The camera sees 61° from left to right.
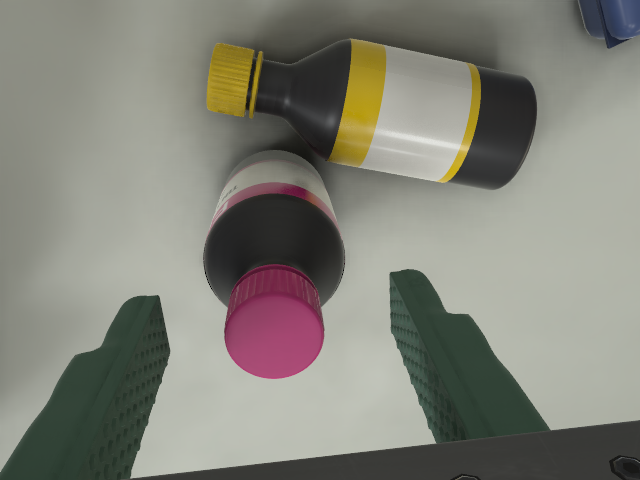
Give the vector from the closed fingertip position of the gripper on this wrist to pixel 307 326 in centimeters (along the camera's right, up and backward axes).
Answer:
(0.9, -0.2, 1.3)

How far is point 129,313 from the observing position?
0.145m

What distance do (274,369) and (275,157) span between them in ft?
0.392

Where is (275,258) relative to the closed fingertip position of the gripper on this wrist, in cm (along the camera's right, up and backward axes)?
(-0.2, 1.6, -1.2)

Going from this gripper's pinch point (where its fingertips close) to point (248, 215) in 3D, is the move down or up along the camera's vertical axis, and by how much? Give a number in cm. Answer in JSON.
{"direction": "up", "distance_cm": 3.0}

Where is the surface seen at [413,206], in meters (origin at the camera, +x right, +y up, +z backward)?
(0.049, 0.018, -0.282)

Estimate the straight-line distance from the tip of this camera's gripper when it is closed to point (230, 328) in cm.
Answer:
1.9

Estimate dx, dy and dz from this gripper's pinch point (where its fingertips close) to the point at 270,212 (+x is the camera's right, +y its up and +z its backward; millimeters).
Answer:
(-5, 31, -23)

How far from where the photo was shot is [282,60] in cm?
25.2

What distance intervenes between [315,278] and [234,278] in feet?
0.089

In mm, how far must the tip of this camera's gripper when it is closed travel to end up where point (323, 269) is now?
31

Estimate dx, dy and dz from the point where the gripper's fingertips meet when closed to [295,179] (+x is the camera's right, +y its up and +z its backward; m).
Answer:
(0.003, 0.046, -0.051)

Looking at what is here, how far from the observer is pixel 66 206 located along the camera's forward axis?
10.56 inches

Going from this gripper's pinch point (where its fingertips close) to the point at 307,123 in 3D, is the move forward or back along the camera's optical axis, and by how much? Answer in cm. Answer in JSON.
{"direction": "forward", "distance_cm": 6.0}

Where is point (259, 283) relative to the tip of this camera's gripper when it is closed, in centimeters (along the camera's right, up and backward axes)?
(-0.5, 0.9, 1.0)

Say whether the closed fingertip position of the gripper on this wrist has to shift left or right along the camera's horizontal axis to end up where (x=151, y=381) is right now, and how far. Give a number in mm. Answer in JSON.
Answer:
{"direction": "left", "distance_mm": 31}

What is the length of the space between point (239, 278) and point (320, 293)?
0.030 metres

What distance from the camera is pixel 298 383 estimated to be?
0.316m

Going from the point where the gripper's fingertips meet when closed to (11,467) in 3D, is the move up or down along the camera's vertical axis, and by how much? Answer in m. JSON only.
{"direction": "down", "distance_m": 0.018}

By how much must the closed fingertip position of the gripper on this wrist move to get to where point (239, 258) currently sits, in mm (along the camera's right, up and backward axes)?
(-14, 15, -17)
